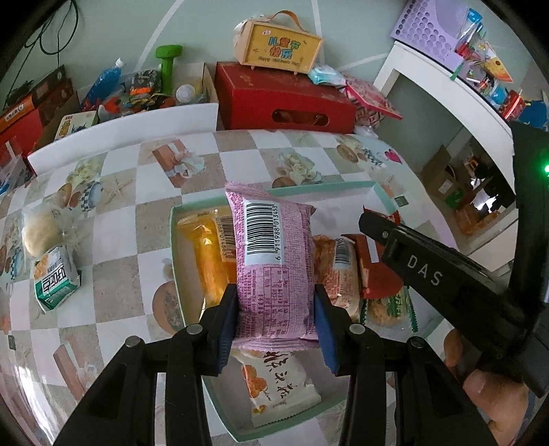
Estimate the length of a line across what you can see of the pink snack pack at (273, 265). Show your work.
Real span ≈ 4.1 cm
Opposite edges: (237, 267), (313, 264)
Apparent span = √((313 - 237)² + (267 - 264)²) = 76 px
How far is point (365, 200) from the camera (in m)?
0.309
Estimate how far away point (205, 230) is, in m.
0.176
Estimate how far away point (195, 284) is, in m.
0.184
